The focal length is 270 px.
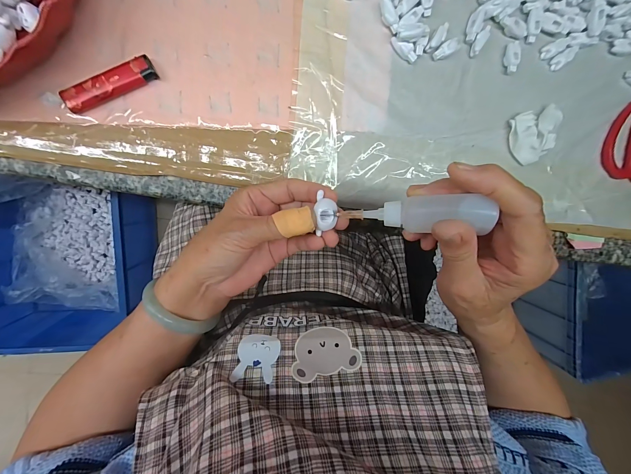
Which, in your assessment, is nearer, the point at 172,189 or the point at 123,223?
the point at 172,189

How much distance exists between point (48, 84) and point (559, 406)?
552 millimetres

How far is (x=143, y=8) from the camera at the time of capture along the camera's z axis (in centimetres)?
22.7

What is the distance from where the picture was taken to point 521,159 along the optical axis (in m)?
0.28

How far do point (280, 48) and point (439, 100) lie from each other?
162mm

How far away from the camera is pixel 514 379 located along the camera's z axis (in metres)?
0.26

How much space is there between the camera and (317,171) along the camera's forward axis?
261mm

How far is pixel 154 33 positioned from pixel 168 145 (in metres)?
0.09

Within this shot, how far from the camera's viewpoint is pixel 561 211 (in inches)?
11.85

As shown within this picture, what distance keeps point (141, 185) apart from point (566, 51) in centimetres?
43.7

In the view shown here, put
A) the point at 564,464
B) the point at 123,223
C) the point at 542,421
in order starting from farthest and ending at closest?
the point at 123,223
the point at 542,421
the point at 564,464

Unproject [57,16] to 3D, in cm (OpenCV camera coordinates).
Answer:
(-17.9, -15.3, 18.7)

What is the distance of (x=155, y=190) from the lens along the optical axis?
9.92 inches

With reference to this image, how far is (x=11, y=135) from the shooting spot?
0.23 m

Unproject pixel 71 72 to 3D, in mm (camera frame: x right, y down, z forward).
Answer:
(-201, -135, 221)

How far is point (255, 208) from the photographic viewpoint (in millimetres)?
219

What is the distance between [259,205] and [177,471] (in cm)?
17.4

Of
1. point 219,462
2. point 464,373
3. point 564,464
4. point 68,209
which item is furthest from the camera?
point 68,209

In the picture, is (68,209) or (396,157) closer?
(396,157)

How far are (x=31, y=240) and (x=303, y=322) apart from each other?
3.612 feet

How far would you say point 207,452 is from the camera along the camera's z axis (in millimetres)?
145

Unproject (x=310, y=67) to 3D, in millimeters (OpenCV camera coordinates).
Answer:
(-4, -154, 244)

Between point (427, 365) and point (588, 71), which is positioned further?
point (588, 71)
